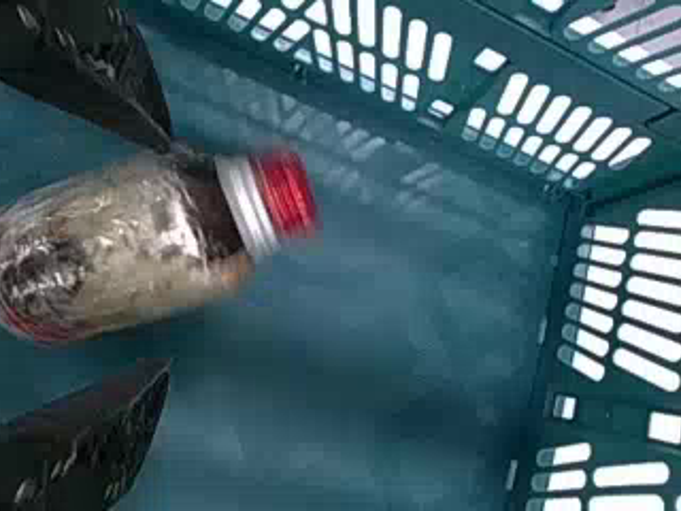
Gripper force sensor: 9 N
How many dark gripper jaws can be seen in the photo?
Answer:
There are two dark gripper jaws in view.
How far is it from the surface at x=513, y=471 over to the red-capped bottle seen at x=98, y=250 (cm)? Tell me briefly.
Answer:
Estimated: 26.2 cm.
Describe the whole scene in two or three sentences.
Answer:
A clear, shiny container with a red cap and a silver band lies between the dark jaws of a gripper. Around it is a teal-green plastic crate, with bright light coming through the openings in its walls.
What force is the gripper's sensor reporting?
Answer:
The gripper's force sensor is reporting 9 N.
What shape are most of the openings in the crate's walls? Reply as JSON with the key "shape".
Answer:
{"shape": "elongated slots with rounded ends"}
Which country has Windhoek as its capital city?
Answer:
Namibia
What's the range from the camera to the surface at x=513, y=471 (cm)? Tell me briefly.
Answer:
Close to 28.0 cm.
